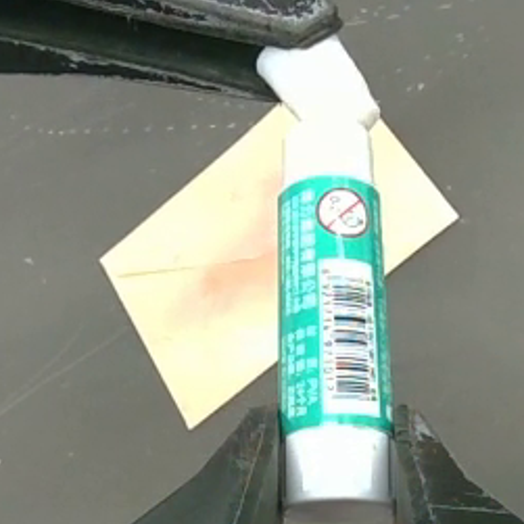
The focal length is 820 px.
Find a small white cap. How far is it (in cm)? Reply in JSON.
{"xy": [316, 80], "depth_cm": 16.2}
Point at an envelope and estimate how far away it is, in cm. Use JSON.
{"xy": [191, 274], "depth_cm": 41.0}
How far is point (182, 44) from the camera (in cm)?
16.8
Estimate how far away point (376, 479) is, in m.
0.134
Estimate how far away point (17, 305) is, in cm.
45.7
